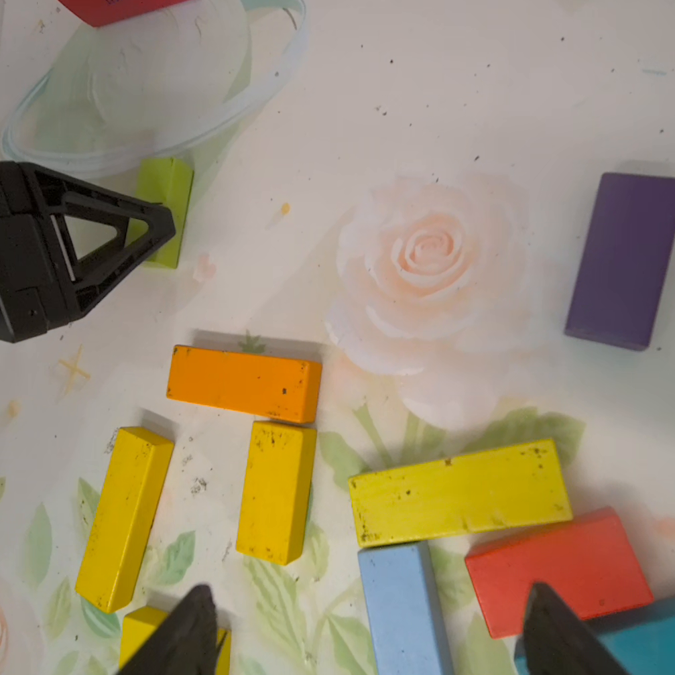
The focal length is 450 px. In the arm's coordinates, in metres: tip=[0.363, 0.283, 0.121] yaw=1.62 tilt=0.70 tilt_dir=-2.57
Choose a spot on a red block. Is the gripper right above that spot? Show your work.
Red block: pixel (559, 570)
Where the gripper would land: (463, 503)
Error right in the image ≈ 0.035 m
Error up in the image ≈ -0.019 m
Image right, in the arm's axes = (cos(yaw), sin(yaw)) = (cos(1.62), sin(1.62)) = (-0.049, 0.999)
Image up, in the arm's axes = (-sin(yaw), cos(yaw)) = (-0.999, -0.049)
Move = error right * image right + error up * image up = 0.035 * (-0.049, 0.999) + (-0.019) * (-0.999, -0.049) = (0.017, 0.036) m
Goal = tip + move = (0.363, 0.283) + (0.017, 0.036) = (0.380, 0.319) m
Distance to move = sqrt(0.017^2 + 0.036^2) = 0.040 m
Lined up (within 0.02 m)? 0.040 >= 0.02, so no
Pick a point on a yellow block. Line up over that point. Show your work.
Yellow block: pixel (456, 490)
Where the gripper would land: (463, 503)
Error right in the image ≈ -0.003 m
Error up in the image ≈ 0.005 m
Image right, in the arm's axes = (cos(yaw), sin(yaw)) = (cos(1.62), sin(1.62)) = (-0.049, 0.999)
Image up, in the arm's axes = (-sin(yaw), cos(yaw)) = (-0.999, -0.049)
Move = error right * image right + error up * image up = -0.003 * (-0.049, 0.999) + 0.005 * (-0.999, -0.049) = (-0.005, -0.003) m
Goal = tip + move = (0.363, 0.283) + (-0.005, -0.003) = (0.358, 0.280) m
Distance to move = sqrt((-0.005)^2 + (-0.003)^2) = 0.006 m
Lined up before moving (within 0.02 m)? 0.006 < 0.02, so yes
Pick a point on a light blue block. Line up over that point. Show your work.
Light blue block: pixel (405, 625)
Where the gripper would land: (463, 503)
Error right in the image ≈ -0.024 m
Error up in the image ≈ -0.048 m
Image right, in the arm's axes = (cos(yaw), sin(yaw)) = (cos(1.62), sin(1.62)) = (-0.049, 0.999)
Image up, in the arm's axes = (-sin(yaw), cos(yaw)) = (-0.999, -0.049)
Move = error right * image right + error up * image up = -0.024 * (-0.049, 0.999) + (-0.048) * (-0.999, -0.049) = (0.049, -0.022) m
Goal = tip + move = (0.363, 0.283) + (0.049, -0.022) = (0.412, 0.261) m
Distance to move = sqrt(0.049^2 + (-0.022)^2) = 0.054 m
Lined up before moving (within 0.02 m)? 0.054 >= 0.02, so no
